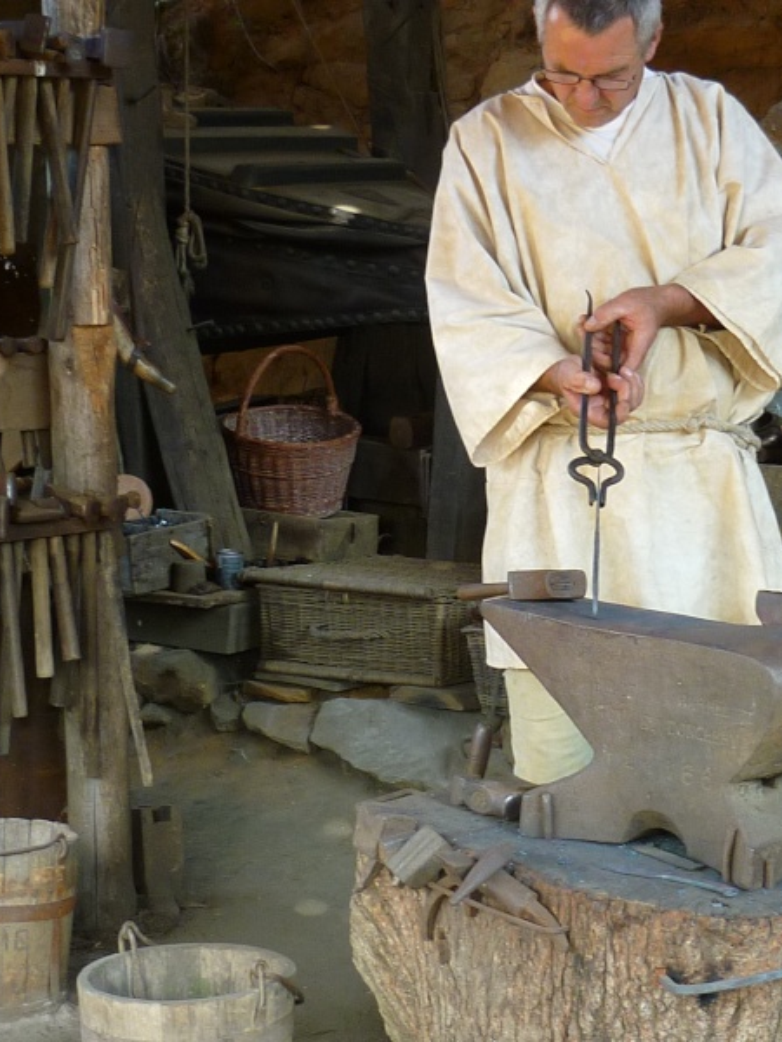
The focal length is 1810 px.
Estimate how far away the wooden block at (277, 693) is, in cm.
571.5
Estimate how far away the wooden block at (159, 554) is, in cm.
546.5
